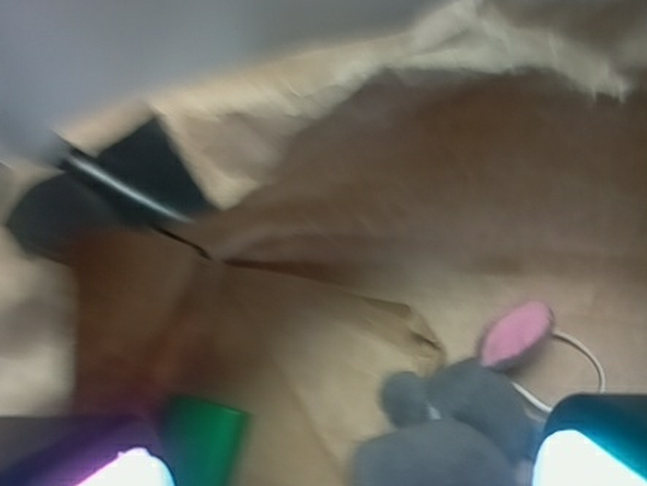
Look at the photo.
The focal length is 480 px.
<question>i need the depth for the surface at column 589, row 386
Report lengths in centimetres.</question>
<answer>about 14.9 centimetres</answer>
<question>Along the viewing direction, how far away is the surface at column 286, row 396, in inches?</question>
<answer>about 6.7 inches</answer>
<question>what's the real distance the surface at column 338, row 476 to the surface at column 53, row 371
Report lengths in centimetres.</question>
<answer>about 10.2 centimetres</answer>
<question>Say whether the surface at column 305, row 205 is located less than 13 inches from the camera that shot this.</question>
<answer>yes</answer>
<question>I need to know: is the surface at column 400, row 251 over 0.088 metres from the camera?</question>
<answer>yes</answer>
